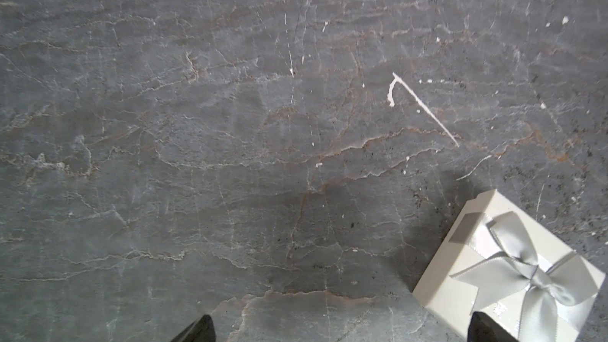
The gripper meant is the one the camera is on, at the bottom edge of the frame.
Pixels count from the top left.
Q1. Is the grey bow @ x=560, y=290 within a radius of 90 mm around the gripper fingertips?
A1. no

Q2. Horizontal alignment with the white box @ x=446, y=295 requires moving which way, left or right?
A2. right

Q3. What's the along-axis gap between the gripper tips and the white box @ x=446, y=295, in millimetres?
A3. 36 mm

